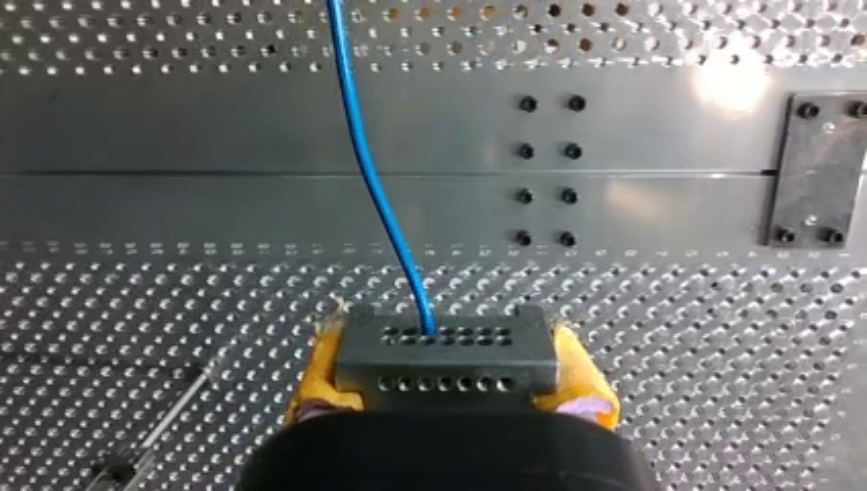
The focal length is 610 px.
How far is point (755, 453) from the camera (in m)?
0.472
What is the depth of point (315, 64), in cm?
40.0
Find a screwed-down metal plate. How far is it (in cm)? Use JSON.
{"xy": [827, 121], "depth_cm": 38.1}
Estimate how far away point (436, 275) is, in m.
0.443
